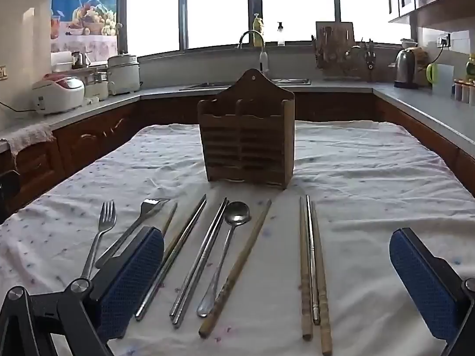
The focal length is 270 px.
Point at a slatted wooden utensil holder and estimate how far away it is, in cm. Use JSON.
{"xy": [247, 127], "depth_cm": 41.3}
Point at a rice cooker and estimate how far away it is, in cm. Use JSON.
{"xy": [123, 67], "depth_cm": 172.1}
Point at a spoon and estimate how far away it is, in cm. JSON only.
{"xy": [237, 213], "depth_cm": 33.9}
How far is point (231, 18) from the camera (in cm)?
206.3
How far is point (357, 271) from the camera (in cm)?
24.1
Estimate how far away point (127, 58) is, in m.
1.736
